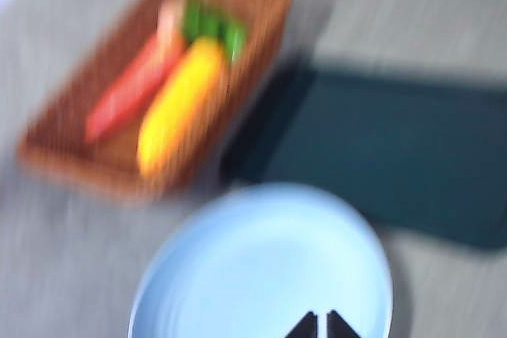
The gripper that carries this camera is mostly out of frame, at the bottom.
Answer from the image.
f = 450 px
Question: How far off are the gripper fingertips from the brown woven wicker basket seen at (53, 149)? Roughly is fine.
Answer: The gap is 43 cm.

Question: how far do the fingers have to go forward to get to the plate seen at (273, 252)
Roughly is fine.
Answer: That'd be 23 cm.

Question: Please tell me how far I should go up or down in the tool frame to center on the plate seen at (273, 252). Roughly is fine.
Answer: The up/down move of the end effector in its own frame that lines it up with the plate seen at (273, 252) is 9 cm down.

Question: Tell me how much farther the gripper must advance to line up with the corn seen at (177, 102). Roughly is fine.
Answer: About 32 cm along the axis.

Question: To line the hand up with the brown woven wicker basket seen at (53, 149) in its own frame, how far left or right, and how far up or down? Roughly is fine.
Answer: The in-plane displacement from the gripper axis to the brown woven wicker basket seen at (53, 149) amounts to 27 cm left and 3 cm down.

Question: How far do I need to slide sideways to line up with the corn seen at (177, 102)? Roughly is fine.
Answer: 13 cm left to line up with the corn seen at (177, 102).

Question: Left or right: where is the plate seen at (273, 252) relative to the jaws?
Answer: The answer is left.

